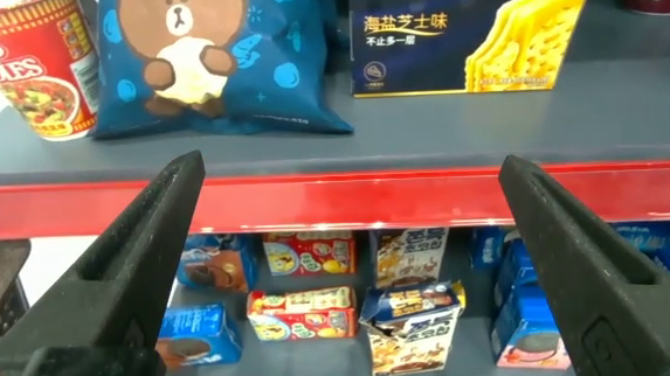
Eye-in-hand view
The distance between the lens and the surface at (513, 363) is 50.7 centimeters.
From the look of it, the cup noodle at (23, 49) is 22.5 centimeters from the camera.
When the surface at (427, 312) and the surface at (434, 199) are compared by camera distance, the farther is the surface at (427, 312).
The camera is separated from the surface at (121, 244) by 8.3 centimeters.
